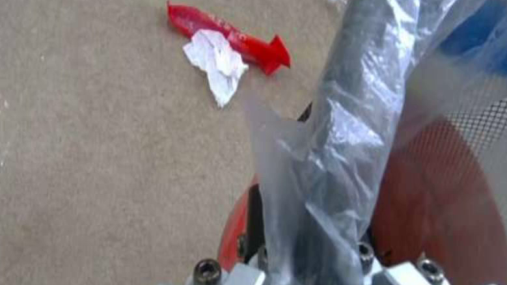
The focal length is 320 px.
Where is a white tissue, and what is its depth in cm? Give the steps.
Pixel: (210, 52)
Opposite edges: (205, 71), (236, 52)
Size in the image = √((236 - 205)² + (71 - 52)²) = 36 px
True size ≈ 6.4 cm
Depth = focal length × true size / size in the image = 320 × 6.4 / 36 = 56.9 cm
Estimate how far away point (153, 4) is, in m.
0.562
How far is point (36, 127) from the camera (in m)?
0.401
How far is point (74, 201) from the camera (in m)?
0.389
